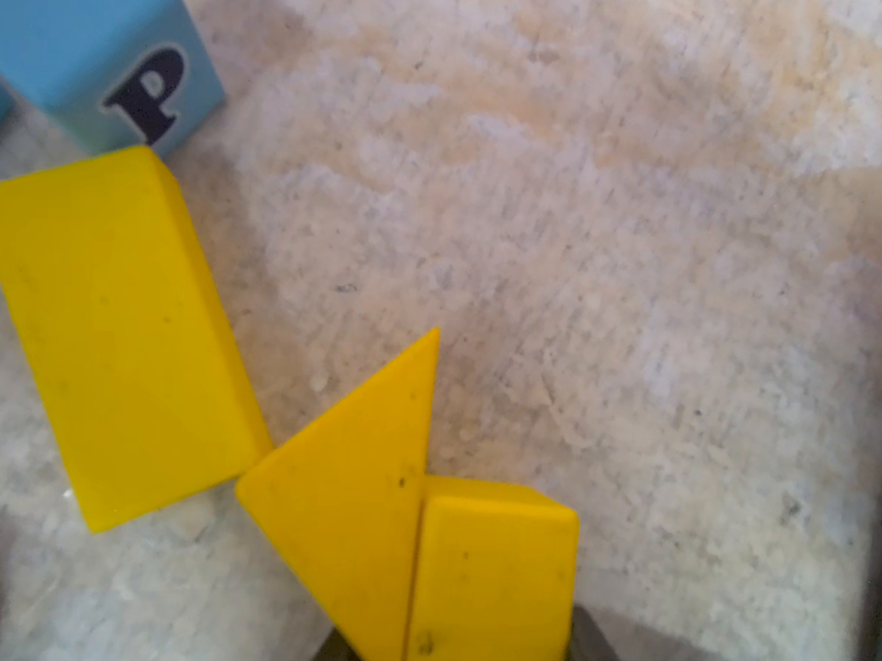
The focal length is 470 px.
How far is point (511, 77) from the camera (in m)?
0.120
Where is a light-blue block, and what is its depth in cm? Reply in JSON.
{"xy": [84, 29], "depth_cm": 7.6}
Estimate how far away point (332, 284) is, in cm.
10.7
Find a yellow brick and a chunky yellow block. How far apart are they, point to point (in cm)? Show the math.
Yellow brick: pixel (511, 631), depth ≈ 7.8 cm
Chunky yellow block: pixel (89, 234), depth ≈ 8.5 cm
Gap in the image plane ≈ 9.8 cm
Depth gap = 8.5 - 7.8 = 0.7 cm
Straight-line distance = sqrt(gap in the image plane^2 + depth gap^2) = sqrt(9.8^2 + 0.7^2) = 9.8 cm
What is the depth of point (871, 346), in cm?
13.6
